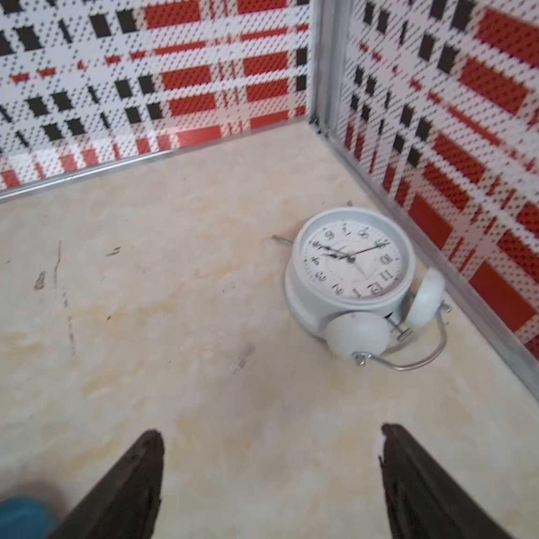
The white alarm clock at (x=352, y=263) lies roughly 20.7 centimetres from the fingertips.
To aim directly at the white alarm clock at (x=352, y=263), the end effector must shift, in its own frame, down.
